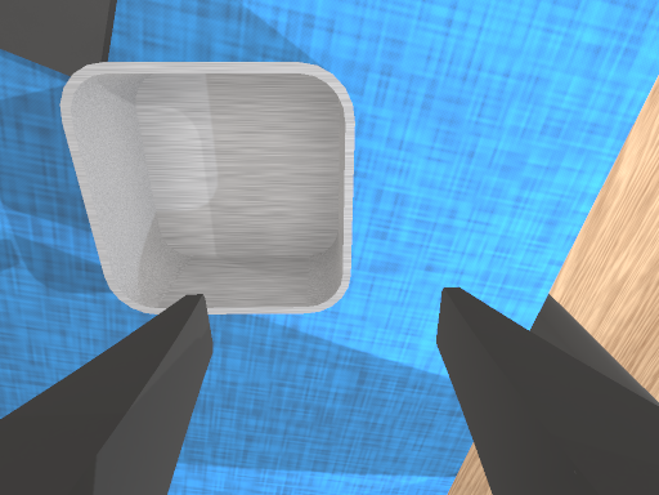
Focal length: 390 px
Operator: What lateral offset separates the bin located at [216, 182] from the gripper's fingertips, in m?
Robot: That's 0.073m left.
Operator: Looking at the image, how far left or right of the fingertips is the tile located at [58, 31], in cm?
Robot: Estimate: 15.2cm left.
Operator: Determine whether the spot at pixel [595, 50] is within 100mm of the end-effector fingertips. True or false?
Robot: false
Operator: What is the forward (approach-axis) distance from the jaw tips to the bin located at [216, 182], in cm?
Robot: 18.4cm along the approach axis.
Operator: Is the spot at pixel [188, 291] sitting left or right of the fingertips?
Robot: My answer: left.
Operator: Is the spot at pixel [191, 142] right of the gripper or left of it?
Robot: That's left.
